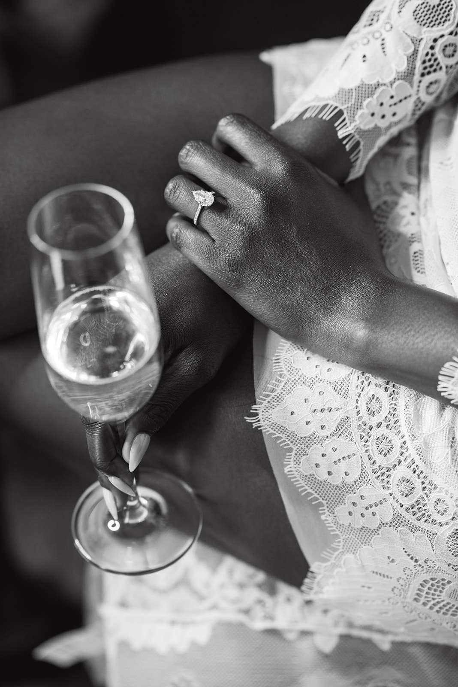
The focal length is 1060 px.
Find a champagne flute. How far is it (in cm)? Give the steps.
Location: (107, 365)
Edge pixels: (71, 186), (145, 571)
Size in the image = sqrt((145 - 71)^2 + (571 - 186)^2) = 392 px
Physical size ≈ 17.8 cm
Distance from the camera = focal length * physical size / size in the image = 1060 * 17.8 / 392 = 48.1 cm
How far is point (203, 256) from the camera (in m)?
0.552
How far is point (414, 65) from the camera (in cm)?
58.1
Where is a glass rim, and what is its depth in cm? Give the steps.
Location: (84, 250)
Edge pixels: (27, 230), (134, 214)
Size in the image = sqrt((134 - 27)^2 + (230 - 214)^2) = 108 px
Physical size ≈ 4.6 cm
Distance from the camera = focal length * physical size / size in the image = 1060 * 4.6 / 108 = 45.1 cm
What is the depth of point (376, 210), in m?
0.610
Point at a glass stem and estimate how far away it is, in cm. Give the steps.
Location: (121, 441)
Edge pixels: (119, 422), (134, 508)
Size in the image = sqrt((134 - 119)^2 + (508 - 422)^2) = 87 px
Physical size ≈ 4.6 cm
Distance from the camera = focal length * physical size / size in the image = 1060 * 4.6 / 87 = 56.0 cm
